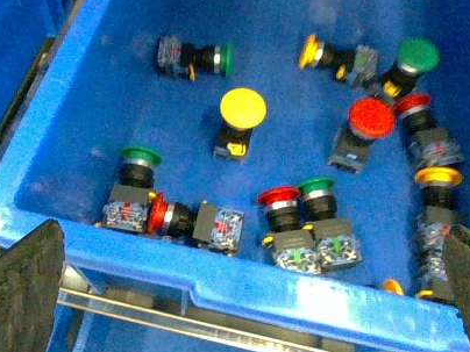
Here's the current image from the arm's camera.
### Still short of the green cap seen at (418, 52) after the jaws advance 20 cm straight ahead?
yes

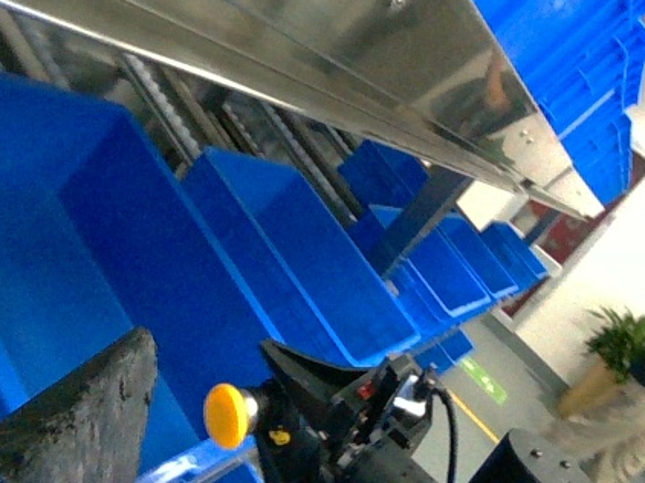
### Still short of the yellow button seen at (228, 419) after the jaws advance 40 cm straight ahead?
no

